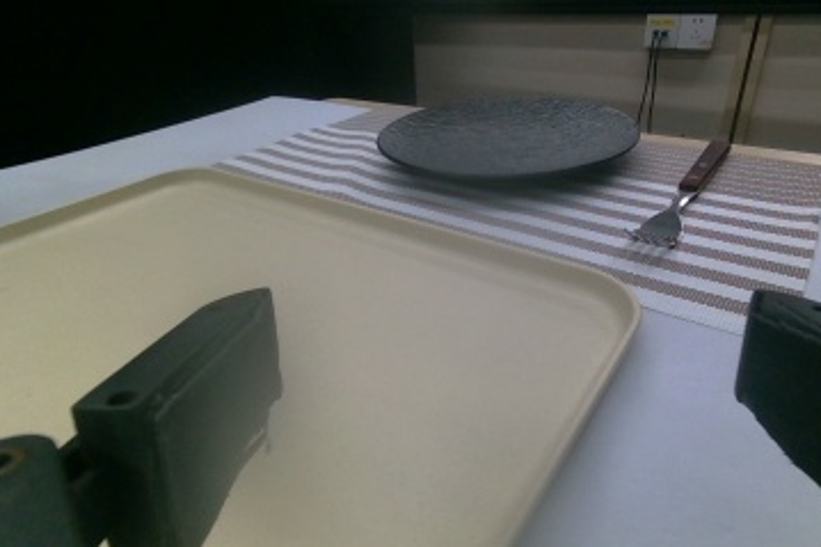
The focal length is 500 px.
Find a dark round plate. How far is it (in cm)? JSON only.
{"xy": [508, 138], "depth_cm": 42.6}
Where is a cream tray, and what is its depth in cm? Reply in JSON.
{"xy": [572, 284], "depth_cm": 23.3}
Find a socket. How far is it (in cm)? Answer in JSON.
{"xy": [671, 30], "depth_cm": 130.4}
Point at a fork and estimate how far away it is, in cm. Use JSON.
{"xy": [678, 204], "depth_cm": 30.6}
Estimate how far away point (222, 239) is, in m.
0.306
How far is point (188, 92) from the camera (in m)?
0.866
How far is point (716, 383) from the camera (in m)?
0.183
